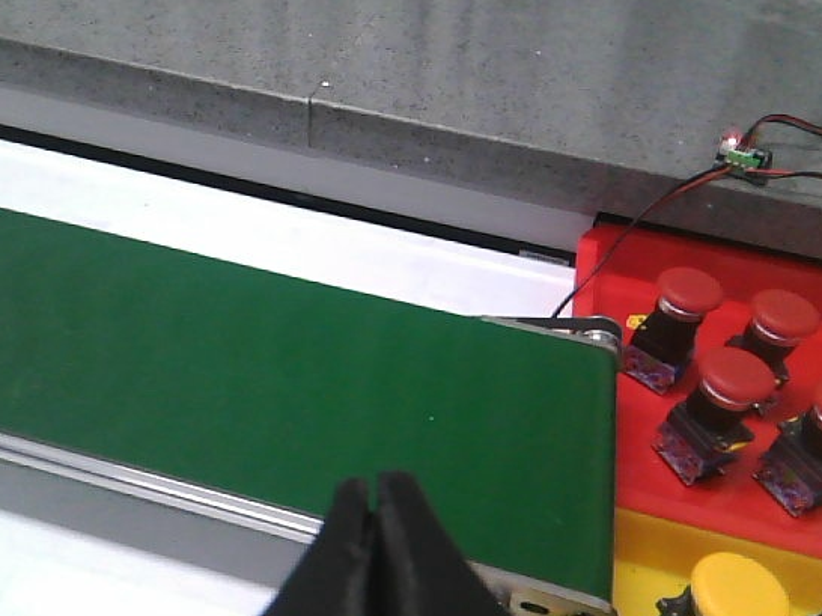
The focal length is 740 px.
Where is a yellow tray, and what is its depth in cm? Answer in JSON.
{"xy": [660, 551], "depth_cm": 38.2}
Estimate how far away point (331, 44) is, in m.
0.605
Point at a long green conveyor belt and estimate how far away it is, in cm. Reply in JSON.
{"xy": [244, 380], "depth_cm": 37.0}
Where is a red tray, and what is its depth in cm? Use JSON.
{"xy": [732, 506], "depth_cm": 41.7}
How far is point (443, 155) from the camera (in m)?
0.535
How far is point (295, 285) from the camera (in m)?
0.425
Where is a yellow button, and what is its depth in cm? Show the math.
Position in the image: (742, 606)
Edge pixels: (694, 599), (788, 599)
Apparent span = 788 − 694 = 94 px
True span ≈ 3.8 cm
Depth = focal length × true span / apparent span = 740 × 3.8 / 94 = 29.9 cm
